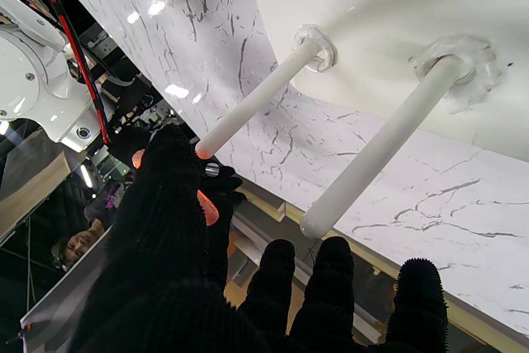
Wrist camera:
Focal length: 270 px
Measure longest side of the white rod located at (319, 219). 8.8 centimetres
